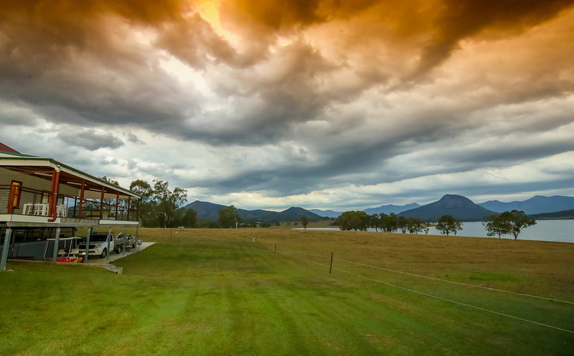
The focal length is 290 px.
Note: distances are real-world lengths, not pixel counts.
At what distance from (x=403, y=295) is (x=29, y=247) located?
24.7 m

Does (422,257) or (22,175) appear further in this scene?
(422,257)

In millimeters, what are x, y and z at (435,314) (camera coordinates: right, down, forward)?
(5757, 5283, 11125)

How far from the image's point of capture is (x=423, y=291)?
50.8 ft

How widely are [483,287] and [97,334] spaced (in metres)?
19.3

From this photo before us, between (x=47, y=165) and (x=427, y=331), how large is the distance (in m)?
18.7

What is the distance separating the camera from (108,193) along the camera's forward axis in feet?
97.8

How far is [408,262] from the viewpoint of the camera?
2883 cm

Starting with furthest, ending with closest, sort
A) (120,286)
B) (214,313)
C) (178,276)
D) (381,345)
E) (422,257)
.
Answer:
(422,257) → (178,276) → (120,286) → (214,313) → (381,345)

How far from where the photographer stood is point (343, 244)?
50.2 m

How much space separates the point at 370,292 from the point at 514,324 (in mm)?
5729

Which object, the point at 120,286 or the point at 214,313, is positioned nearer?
the point at 214,313

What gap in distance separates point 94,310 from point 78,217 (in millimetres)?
14235

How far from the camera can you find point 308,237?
206 feet

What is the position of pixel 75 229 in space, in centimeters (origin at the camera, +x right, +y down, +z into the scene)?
(-2342, 570, 3166)

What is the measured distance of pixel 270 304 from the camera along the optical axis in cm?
1088

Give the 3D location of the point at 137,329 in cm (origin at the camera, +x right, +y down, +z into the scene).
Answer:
(-401, 405, 766)

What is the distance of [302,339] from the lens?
7.83 meters

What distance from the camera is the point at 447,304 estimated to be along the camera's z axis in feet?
42.1

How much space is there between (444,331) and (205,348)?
743 cm

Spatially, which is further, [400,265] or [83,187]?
[400,265]

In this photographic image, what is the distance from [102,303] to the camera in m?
9.52

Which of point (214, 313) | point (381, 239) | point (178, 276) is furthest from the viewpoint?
point (381, 239)
